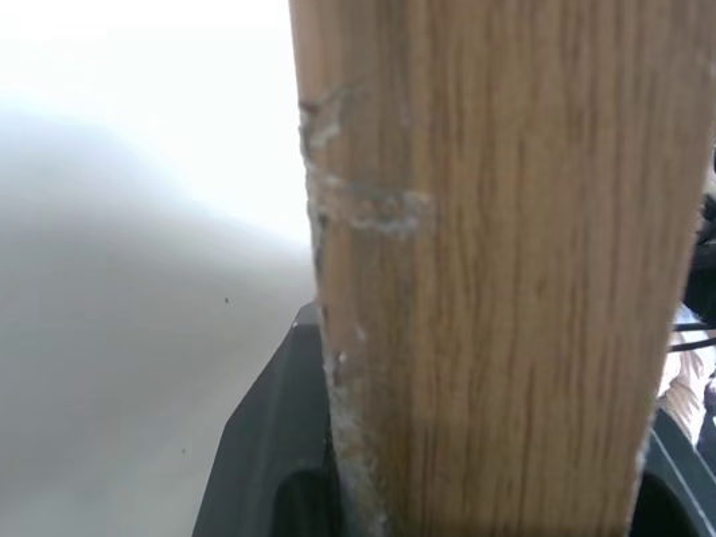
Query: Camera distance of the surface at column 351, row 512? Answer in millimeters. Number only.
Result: 61
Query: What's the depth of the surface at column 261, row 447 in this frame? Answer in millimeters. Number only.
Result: 63
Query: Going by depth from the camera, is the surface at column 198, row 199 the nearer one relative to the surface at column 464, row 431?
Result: No.
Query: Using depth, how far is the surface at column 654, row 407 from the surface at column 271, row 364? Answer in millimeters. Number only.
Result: 47
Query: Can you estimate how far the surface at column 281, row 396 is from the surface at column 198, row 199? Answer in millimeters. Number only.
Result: 96
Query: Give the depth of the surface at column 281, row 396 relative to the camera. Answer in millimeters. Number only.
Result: 68
